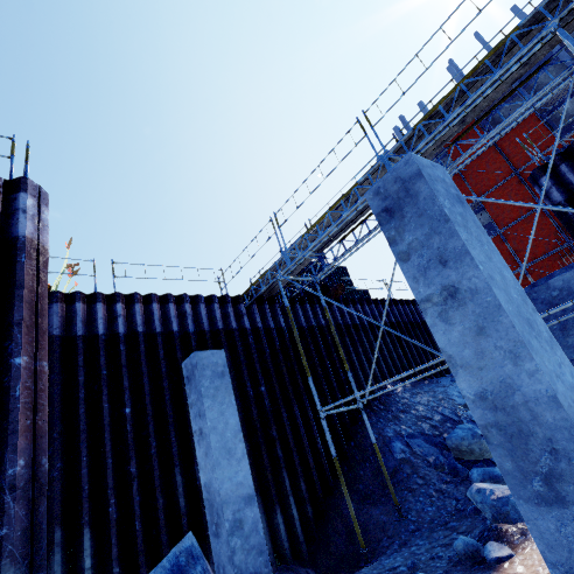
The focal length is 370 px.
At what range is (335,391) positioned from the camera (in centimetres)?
1330

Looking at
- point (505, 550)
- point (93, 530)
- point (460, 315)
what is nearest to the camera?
point (460, 315)

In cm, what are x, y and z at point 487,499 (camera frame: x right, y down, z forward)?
(356, 377, 701)

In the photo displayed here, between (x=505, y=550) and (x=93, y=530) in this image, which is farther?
(x=93, y=530)

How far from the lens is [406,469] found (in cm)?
1114

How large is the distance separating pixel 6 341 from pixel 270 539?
26.3 feet

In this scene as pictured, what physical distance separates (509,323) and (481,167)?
41.0 m

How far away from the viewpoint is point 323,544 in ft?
33.5

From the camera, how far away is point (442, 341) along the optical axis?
315 cm

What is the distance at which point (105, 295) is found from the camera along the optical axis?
33.7 ft

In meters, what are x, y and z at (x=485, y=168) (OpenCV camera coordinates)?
(19.74, -11.89, 37.14)

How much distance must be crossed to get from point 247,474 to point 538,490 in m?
4.66

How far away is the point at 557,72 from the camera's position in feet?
117

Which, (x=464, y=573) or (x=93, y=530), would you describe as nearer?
(x=464, y=573)

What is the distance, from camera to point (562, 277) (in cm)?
752

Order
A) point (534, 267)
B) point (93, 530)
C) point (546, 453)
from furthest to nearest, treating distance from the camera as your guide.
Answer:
point (534, 267) → point (93, 530) → point (546, 453)

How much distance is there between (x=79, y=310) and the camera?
955 cm

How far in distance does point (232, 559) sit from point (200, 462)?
146 cm

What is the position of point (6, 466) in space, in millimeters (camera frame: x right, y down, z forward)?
(-3243, 2053, 4335)

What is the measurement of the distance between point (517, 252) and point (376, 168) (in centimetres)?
3238

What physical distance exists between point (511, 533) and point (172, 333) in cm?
864

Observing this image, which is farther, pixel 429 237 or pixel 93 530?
pixel 93 530

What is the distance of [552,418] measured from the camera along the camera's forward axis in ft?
8.42
